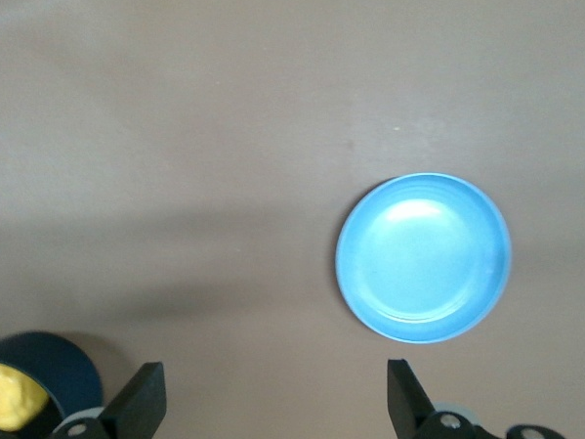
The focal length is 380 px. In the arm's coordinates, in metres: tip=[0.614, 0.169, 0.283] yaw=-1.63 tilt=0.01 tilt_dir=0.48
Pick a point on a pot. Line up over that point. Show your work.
Pot: pixel (40, 369)
Where the gripper would land: (290, 253)
Gap right in the image: about -0.262 m
Gap up in the image: about -0.107 m
Image right, in the arm's axes = (cos(yaw), sin(yaw)) = (cos(-1.63), sin(-1.63)) = (-0.059, -0.998)
Image up, in the arm's axes = (-sin(yaw), cos(yaw)) = (0.998, -0.059)
Move = gap right * image right + gap up * image up = -0.262 * (-0.059, -0.998) + (-0.107) * (0.998, -0.059) = (-0.091, 0.268) m
Target = tip + move = (0.614, 0.169) + (-0.091, 0.268) = (0.523, 0.437) m
Length of the move = sqrt((-0.091)^2 + 0.268^2) = 0.283 m
Lined up to begin with (within 0.02 m)? 0.283 >= 0.02, so no
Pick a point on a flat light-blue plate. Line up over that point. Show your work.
Flat light-blue plate: pixel (423, 258)
Where the gripper would land: (290, 253)
Gap right in the image: about 0.155 m
Gap up in the image: about -0.007 m
Image right, in the arm's axes = (cos(yaw), sin(yaw)) = (cos(-1.63), sin(-1.63)) = (-0.059, -0.998)
Image up, in the arm's axes = (-sin(yaw), cos(yaw)) = (0.998, -0.059)
Move = gap right * image right + gap up * image up = 0.155 * (-0.059, -0.998) + (-0.007) * (0.998, -0.059) = (-0.016, -0.154) m
Target = tip + move = (0.614, 0.169) + (-0.016, -0.154) = (0.598, 0.015) m
Length of the move = sqrt((-0.016)^2 + (-0.154)^2) = 0.155 m
Lined up to begin with (within 0.02 m)? 0.155 >= 0.02, so no
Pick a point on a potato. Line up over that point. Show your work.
Potato: pixel (8, 398)
Where the gripper would land: (290, 253)
Gap right in the image: about -0.307 m
Gap up in the image: about -0.144 m
Image right, in the arm's axes = (cos(yaw), sin(yaw)) = (cos(-1.63), sin(-1.63)) = (-0.059, -0.998)
Image up, in the arm's axes = (-sin(yaw), cos(yaw)) = (0.998, -0.059)
Move = gap right * image right + gap up * image up = -0.307 * (-0.059, -0.998) + (-0.144) * (0.998, -0.059) = (-0.126, 0.315) m
Target = tip + move = (0.614, 0.169) + (-0.126, 0.315) = (0.488, 0.484) m
Length of the move = sqrt((-0.126)^2 + 0.315^2) = 0.339 m
Lined up to begin with (within 0.02 m)? 0.339 >= 0.02, so no
